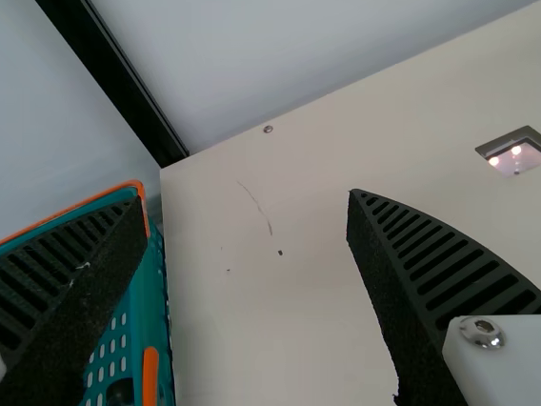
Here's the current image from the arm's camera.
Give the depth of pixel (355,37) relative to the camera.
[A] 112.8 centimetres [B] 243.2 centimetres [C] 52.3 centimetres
C
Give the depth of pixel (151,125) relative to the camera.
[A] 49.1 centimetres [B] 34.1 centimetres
A
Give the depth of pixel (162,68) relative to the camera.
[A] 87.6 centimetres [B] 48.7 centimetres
B
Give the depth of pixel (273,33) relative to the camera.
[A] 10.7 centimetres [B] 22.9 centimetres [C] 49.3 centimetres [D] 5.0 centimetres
C
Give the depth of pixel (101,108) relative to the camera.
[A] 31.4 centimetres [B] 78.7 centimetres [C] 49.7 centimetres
C
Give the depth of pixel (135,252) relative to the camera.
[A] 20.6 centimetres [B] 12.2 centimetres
B
